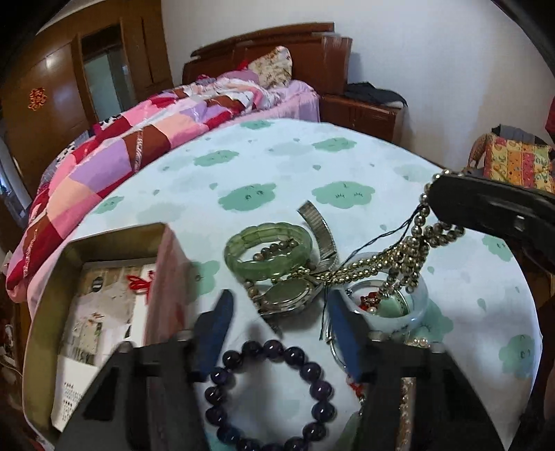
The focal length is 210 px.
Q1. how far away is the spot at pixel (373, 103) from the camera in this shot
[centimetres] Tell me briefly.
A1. The spot at pixel (373, 103) sits 104.6 centimetres from the camera.

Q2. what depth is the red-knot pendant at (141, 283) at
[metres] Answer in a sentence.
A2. The range from the camera to the red-knot pendant at (141, 283) is 0.155 metres.

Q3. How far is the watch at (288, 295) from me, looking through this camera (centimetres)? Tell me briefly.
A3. The depth of the watch at (288, 295) is 13.3 centimetres.

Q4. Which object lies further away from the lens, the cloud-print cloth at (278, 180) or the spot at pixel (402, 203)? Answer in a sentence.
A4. In terms of distance to the camera, between the cloud-print cloth at (278, 180) and the spot at pixel (402, 203) the larger belongs to the cloud-print cloth at (278, 180).

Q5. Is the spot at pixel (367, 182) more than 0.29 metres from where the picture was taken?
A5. nope

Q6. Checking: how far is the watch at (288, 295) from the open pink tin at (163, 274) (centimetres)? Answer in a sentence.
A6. The real-world distance between the watch at (288, 295) and the open pink tin at (163, 274) is approximately 8.2 centimetres.

